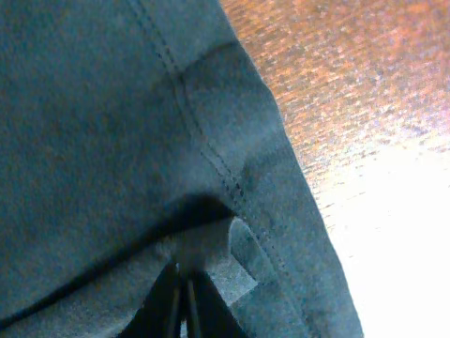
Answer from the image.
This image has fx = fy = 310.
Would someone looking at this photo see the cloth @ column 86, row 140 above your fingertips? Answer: yes
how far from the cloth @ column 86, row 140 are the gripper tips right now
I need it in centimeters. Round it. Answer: 6
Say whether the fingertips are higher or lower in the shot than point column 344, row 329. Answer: higher
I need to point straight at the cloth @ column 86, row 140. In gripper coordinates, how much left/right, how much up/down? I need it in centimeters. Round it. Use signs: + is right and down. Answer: -3, -4
